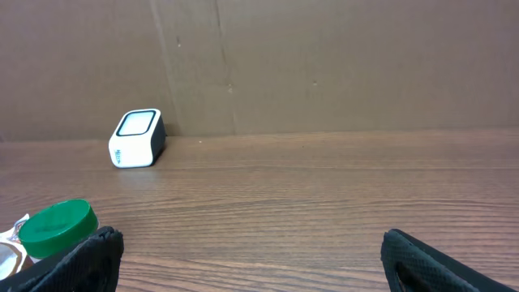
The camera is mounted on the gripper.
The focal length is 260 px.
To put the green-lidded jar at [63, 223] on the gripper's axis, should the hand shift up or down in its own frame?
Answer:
down
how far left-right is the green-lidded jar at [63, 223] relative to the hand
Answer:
20.4 centimeters to the left
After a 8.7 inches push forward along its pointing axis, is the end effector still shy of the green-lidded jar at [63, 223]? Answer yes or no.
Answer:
no
